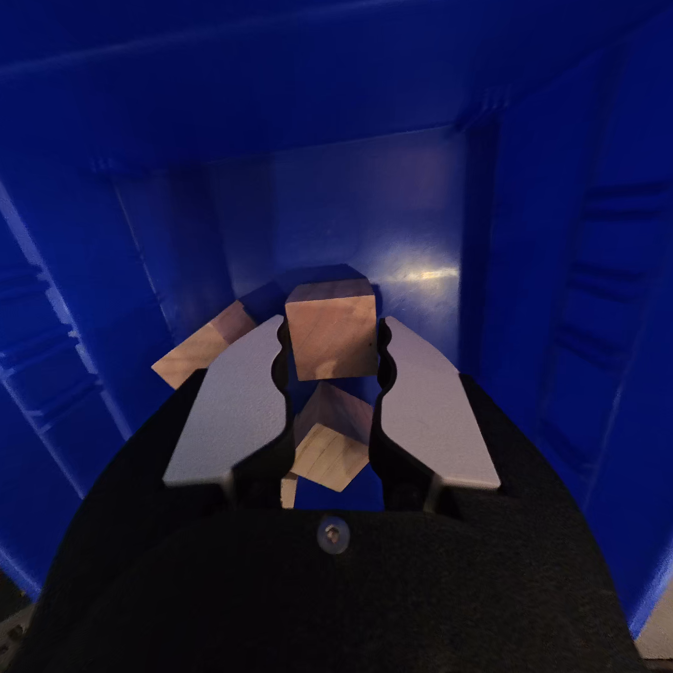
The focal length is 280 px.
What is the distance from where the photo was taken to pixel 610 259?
88 mm

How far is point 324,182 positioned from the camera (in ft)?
0.448

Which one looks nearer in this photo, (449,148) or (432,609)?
(432,609)

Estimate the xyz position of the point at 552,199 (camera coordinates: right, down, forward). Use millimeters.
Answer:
(80, -51, 104)

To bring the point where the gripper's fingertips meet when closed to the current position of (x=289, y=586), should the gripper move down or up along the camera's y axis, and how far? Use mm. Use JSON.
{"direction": "down", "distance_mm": 46}

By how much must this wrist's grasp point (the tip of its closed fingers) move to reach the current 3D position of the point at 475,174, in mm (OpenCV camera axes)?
(67, -69, -10)

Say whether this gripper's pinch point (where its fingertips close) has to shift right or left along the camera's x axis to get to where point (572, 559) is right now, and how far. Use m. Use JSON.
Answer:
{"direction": "right", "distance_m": 0.043}

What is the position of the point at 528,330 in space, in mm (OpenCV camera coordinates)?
(87, -3, 127)

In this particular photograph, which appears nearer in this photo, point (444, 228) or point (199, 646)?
point (199, 646)

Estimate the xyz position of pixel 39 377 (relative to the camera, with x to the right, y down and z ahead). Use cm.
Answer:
(-10.8, 1.5, 10.3)

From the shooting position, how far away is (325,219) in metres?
0.143

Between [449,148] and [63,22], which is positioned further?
[449,148]

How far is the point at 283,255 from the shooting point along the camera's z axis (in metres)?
0.150

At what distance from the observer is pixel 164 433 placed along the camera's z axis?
71 mm

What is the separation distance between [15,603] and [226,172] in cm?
66.2

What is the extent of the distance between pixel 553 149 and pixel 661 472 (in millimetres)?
110

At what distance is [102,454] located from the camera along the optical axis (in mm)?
124

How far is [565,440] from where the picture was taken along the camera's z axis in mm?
116

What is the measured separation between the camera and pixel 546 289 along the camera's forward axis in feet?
0.371

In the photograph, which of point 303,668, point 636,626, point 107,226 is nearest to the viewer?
point 303,668

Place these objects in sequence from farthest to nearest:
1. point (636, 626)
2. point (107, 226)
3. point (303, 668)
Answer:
point (107, 226)
point (636, 626)
point (303, 668)

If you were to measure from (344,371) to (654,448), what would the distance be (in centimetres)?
10.4

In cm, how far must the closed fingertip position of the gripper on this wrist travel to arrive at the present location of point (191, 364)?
7.1

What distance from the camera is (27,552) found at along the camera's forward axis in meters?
0.097

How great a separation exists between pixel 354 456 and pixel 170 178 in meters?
0.167

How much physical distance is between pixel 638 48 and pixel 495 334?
108 mm

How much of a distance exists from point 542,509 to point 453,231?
126 mm
